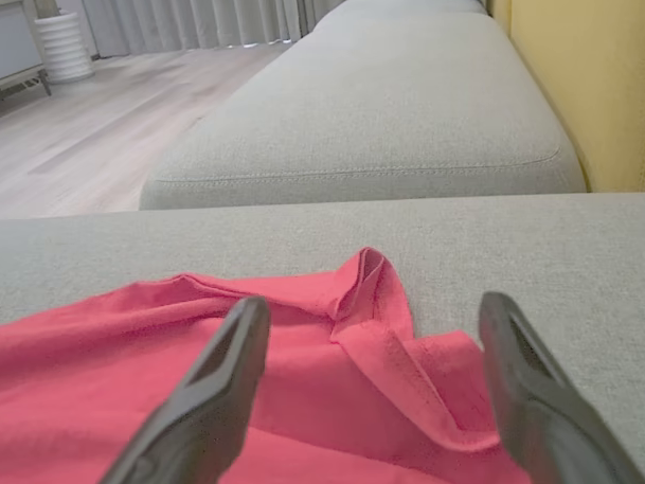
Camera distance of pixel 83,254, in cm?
40.9 cm
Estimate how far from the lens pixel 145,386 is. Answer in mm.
256 mm
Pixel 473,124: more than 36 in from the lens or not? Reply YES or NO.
NO
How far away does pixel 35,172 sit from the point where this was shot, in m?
1.860 m
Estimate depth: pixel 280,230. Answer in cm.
39.8 cm
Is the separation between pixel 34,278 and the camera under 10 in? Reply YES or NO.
NO
